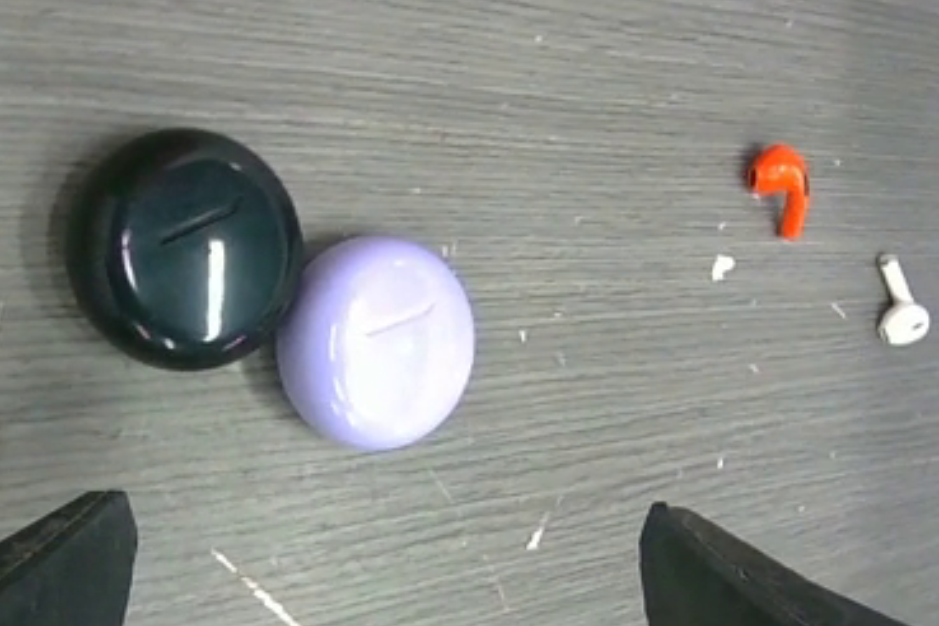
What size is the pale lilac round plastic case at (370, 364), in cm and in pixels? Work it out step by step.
Real span ≈ 4.8 cm
Opposite edges: (340, 441), (419, 245)
Span in pixels = √((419 - 340)² + (441 - 245)²) = 211 px
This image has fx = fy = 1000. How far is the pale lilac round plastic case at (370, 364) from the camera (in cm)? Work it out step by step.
Distance = focal length × real span / span in pixels = 1000 × 4.8 / 211 = 22.7 cm
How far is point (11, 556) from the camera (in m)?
0.116
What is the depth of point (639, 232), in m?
0.291
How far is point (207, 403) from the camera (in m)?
0.223
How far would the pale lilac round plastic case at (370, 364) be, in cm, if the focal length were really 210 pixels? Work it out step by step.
Distance = focal length × real span / span in pixels = 210 × 4.8 / 211 = 4.8 cm
